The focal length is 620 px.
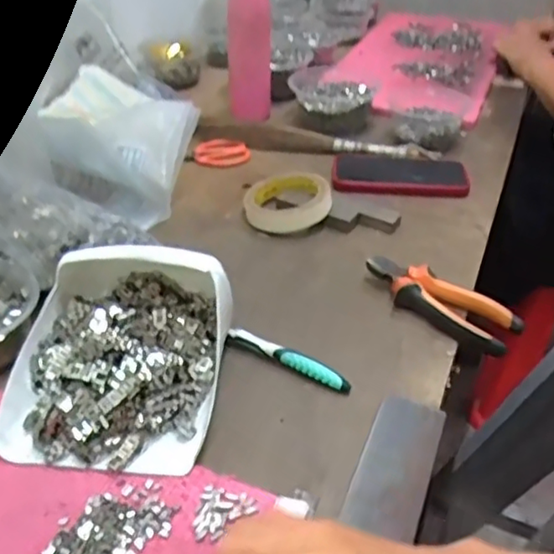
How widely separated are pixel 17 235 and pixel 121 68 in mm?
429

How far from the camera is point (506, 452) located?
2.906ft

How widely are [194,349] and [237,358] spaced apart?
58 millimetres

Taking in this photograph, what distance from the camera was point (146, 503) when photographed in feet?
1.34

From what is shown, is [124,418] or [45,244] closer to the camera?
[124,418]

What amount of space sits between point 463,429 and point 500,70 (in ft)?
2.37

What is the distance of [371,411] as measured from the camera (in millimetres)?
495

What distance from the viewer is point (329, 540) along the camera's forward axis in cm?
29.8

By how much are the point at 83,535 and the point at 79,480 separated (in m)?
0.05

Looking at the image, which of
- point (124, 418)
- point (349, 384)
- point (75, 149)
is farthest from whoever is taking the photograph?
point (75, 149)

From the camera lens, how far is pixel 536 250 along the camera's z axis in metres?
1.18

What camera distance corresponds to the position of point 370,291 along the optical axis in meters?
0.62

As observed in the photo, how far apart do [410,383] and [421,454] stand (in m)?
0.07

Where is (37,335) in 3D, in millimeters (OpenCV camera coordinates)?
(-191, 47, 493)

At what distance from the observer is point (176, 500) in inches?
16.27

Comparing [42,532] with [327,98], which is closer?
[42,532]

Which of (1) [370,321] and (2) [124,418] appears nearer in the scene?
(2) [124,418]

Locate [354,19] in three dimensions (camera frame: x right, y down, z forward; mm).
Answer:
(158, -527, 1273)

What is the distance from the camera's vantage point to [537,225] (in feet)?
3.76

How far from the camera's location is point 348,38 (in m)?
1.31

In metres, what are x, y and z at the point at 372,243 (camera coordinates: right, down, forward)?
(0.103, -0.036, 0.675)

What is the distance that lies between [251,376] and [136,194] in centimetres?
30.4

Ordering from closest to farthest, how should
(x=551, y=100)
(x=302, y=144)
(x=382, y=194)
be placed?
(x=382, y=194) → (x=302, y=144) → (x=551, y=100)
